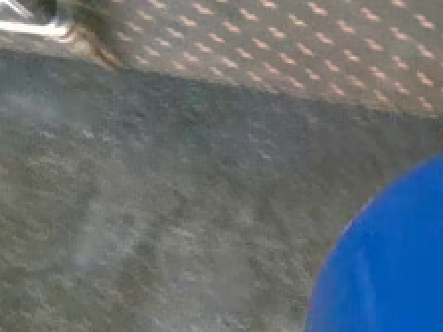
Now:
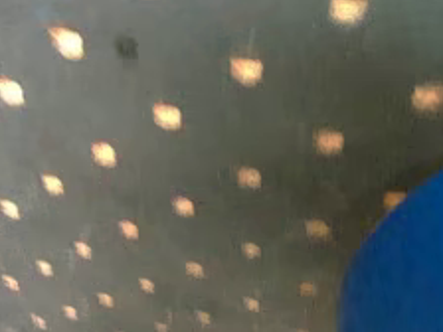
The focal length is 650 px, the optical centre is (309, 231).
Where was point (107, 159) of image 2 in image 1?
out of view
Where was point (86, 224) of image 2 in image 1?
out of view
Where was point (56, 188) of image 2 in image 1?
out of view
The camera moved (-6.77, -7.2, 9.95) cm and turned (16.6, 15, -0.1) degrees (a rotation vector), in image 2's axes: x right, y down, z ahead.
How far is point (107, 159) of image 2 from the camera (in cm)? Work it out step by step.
In image 1: out of view, so can't triangulate
Estimated depth: about 12.3 cm
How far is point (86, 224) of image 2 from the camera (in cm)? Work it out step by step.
In image 1: out of view, so can't triangulate
Estimated depth: about 14.5 cm
